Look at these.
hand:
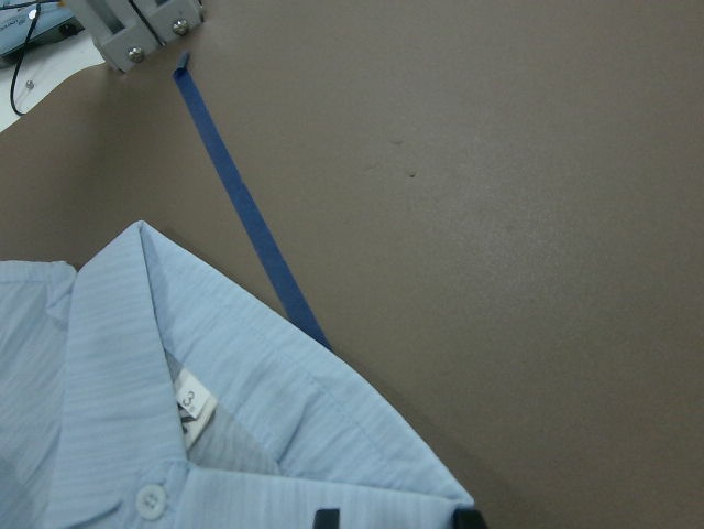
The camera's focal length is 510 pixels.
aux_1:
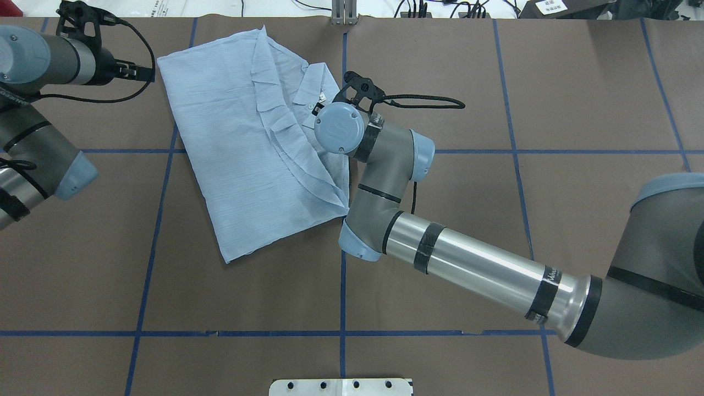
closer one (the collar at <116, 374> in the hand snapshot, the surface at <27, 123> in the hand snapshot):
The collar at <116, 374> in the hand snapshot.
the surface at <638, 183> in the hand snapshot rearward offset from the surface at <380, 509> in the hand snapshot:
3.7 centimeters.
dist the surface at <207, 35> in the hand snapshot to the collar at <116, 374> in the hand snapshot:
22.1 centimeters.
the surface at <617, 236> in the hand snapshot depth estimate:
19.2 centimeters.
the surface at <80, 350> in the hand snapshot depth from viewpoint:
23.3 centimeters.
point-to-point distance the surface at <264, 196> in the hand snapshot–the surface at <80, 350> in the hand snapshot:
11.1 centimeters.
